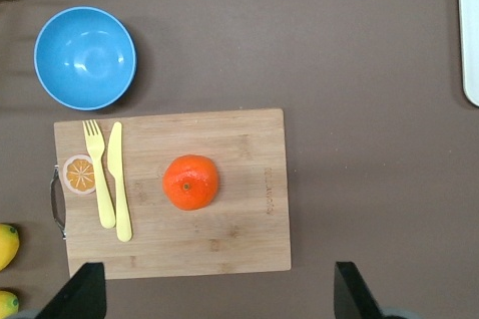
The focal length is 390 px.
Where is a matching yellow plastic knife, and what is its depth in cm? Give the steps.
Position in the image: (114, 154)
Edges: (112, 127), (124, 241)
Apparent size = √((124 − 112)² + (241 − 127)²) = 115 px
Real size ≈ 16.7 cm
Distance from the camera = focal length × real size ÷ apparent size = 390 × 16.7 ÷ 115 = 56.6 cm
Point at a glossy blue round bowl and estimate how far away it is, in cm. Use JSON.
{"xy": [85, 59], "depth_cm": 54.9}
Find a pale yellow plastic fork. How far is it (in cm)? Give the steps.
Position in the image: (94, 138)
Edges: (91, 120), (110, 227)
Apparent size = √((110 − 91)² + (227 − 120)²) = 109 px
Real size ≈ 15.7 cm
Distance from the camera = focal length × real size ÷ apparent size = 390 × 15.7 ÷ 109 = 56.2 cm
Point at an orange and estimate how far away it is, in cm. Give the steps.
Position in the image: (189, 180)
Edges: (162, 182), (218, 182)
Apparent size = 218 − 162 = 56 px
Real size ≈ 7.4 cm
Distance from the camera = focal length × real size ÷ apparent size = 390 × 7.4 ÷ 56 = 51.5 cm
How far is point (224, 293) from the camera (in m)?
0.587
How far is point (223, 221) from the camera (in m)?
0.565
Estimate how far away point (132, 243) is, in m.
0.570
